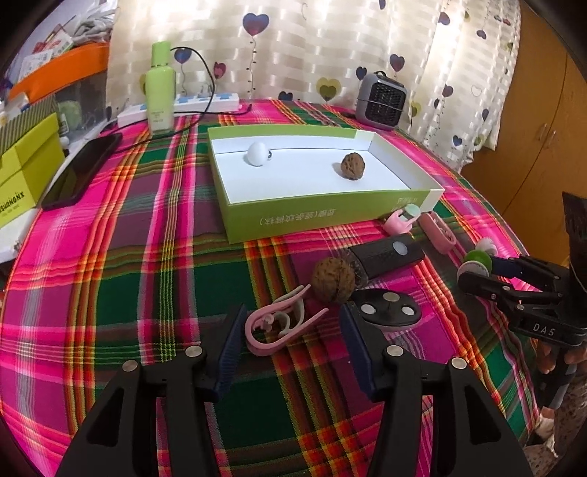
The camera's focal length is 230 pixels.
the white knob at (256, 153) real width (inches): 1.0
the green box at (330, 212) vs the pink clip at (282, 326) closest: pink clip
